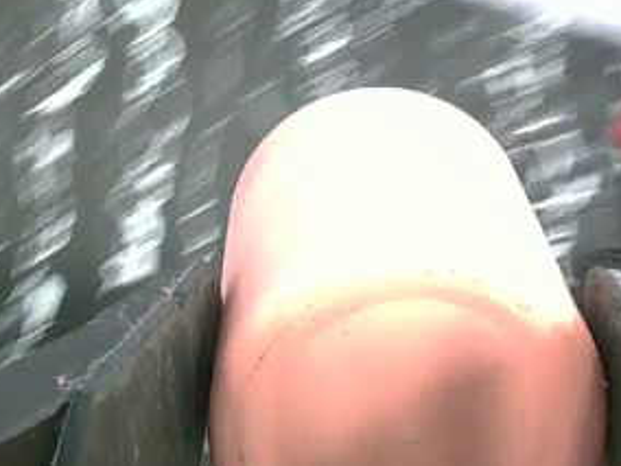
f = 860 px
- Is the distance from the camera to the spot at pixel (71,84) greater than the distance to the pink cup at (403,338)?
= Yes
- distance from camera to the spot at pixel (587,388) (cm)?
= 12.5
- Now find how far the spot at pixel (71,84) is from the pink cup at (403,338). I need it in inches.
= 20.2
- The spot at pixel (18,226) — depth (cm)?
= 54.9
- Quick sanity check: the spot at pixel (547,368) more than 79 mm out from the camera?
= Yes
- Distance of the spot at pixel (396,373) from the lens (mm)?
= 123
